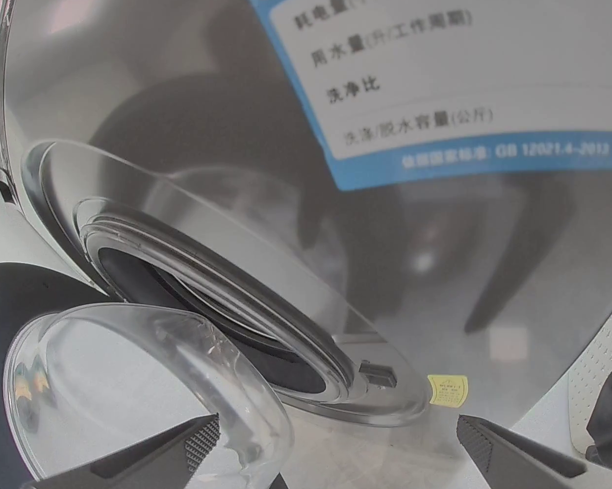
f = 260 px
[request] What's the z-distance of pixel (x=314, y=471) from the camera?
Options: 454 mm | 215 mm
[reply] 454 mm
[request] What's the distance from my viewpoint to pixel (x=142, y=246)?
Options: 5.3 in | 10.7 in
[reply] 5.3 in
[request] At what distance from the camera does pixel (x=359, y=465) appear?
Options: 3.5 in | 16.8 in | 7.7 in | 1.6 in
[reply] 16.8 in
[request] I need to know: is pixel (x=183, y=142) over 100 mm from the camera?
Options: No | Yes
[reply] No
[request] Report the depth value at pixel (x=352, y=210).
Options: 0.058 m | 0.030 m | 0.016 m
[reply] 0.058 m
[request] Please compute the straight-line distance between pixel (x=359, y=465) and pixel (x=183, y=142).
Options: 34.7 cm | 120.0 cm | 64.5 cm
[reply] 64.5 cm
